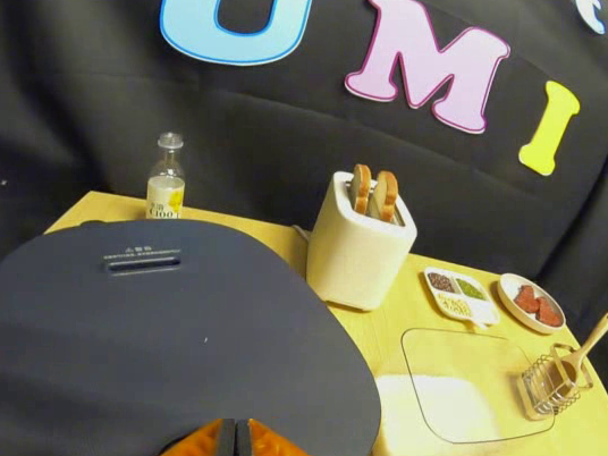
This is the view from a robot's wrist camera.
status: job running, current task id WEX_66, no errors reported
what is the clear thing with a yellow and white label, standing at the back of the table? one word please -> bottle
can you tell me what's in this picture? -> a light wooden table holds a large dark rounded object, a clear bottle, a white toaster with bread in it, some food dishes and a small wire basket, with big colorful letters on a black cloth behind.
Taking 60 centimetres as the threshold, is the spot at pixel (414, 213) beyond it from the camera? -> yes
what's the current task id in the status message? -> the current task id is WEX_66.
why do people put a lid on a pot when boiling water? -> a lid keeps the heat in so the water boils faster.
